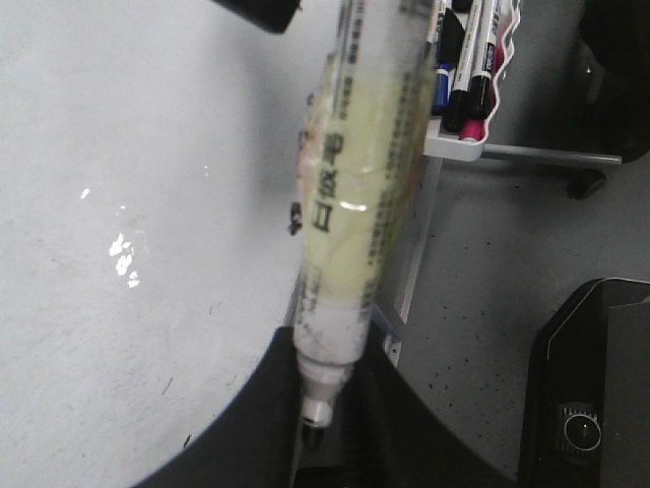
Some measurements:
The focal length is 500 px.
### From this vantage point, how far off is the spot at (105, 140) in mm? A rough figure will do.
165 mm.

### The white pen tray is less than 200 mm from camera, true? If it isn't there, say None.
No.

